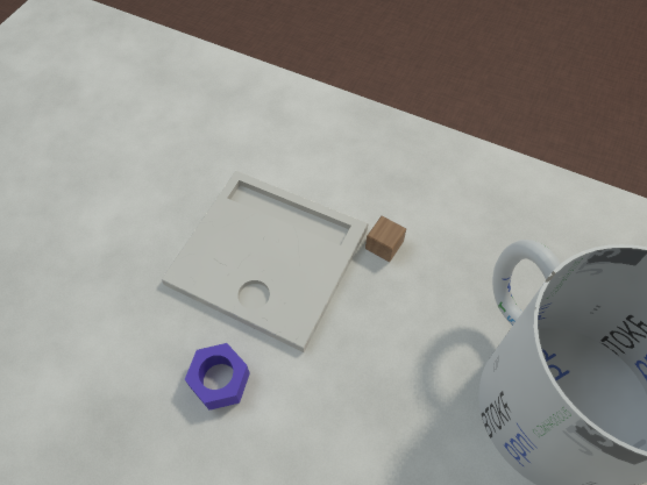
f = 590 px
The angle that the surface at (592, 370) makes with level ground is 0 degrees.
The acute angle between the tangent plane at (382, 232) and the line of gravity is 90 degrees.
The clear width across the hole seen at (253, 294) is 0.8 in.
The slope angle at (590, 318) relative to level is 90 degrees.
